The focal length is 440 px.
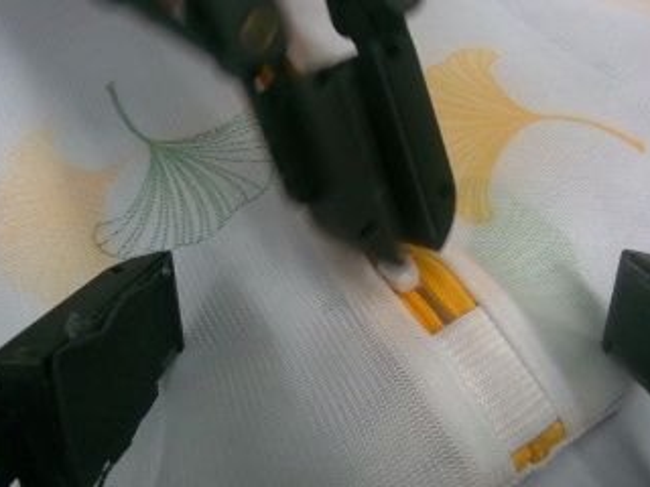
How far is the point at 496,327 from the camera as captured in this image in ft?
0.29

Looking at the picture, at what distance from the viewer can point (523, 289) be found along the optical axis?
94 millimetres

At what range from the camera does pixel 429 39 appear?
0.13 metres

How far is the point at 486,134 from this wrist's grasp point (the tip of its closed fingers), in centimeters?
4.3

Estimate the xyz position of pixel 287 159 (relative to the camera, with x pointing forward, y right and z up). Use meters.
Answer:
(0.079, -0.006, 0.015)

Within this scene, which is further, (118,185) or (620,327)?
(118,185)

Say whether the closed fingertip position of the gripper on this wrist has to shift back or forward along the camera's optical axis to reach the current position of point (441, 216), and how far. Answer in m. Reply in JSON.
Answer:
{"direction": "back", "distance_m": 0.028}

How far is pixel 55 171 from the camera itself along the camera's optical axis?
4.56 inches

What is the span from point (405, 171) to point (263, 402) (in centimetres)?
5.3

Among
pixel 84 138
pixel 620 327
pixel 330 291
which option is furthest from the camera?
pixel 84 138

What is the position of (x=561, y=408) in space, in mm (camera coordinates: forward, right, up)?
(82, 46, -32)

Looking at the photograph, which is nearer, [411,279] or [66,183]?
[411,279]

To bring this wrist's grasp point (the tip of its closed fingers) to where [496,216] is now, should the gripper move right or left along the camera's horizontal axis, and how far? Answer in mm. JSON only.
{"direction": "right", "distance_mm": 25}

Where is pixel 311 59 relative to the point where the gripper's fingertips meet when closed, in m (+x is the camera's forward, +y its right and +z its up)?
(0.015, -0.020, 0.059)

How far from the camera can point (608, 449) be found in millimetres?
81

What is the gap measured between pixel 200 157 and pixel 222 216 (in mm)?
19

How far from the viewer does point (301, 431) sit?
0.08 meters

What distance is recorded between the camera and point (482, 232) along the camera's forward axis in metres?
0.10

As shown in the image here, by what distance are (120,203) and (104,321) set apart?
0.06 metres

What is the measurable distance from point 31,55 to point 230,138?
0.230ft

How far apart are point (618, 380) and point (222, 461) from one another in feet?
0.25

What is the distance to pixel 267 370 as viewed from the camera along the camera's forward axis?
0.09m

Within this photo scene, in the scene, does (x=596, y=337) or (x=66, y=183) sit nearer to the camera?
(x=596, y=337)

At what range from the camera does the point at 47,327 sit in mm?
59

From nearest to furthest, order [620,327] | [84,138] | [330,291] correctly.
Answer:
[620,327] < [330,291] < [84,138]

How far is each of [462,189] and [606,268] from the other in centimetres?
3.7

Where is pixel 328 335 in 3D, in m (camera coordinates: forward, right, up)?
(0.091, 0.001, -0.019)
